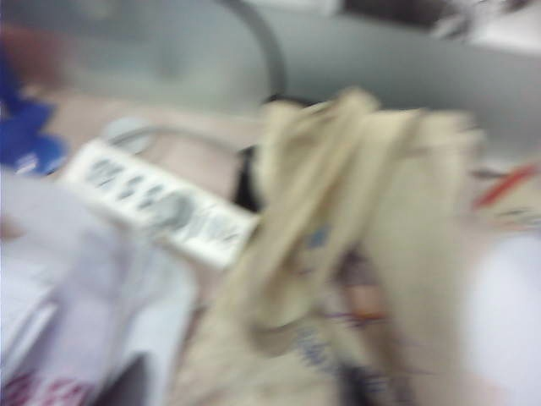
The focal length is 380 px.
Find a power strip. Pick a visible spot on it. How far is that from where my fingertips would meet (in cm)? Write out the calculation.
Where the fingertips would meet: at (240, 357), depth ≈ 9.5 cm
Power strip: at (115, 181), depth ≈ 38.7 cm
Ahead = object depth − fingertip depth = 38.7 − 9.5 = 29.2 cm
Right of the fingertips ≈ -15.4 cm
Down from the fingertips ≈ -6.1 cm
Straight-line distance = √(ahead² + right² + down²) = √(29.2² + (-15.4)² + (-6.1)²) = 33.6 cm
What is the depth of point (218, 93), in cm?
44.8
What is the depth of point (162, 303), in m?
0.357
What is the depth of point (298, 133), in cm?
34.1
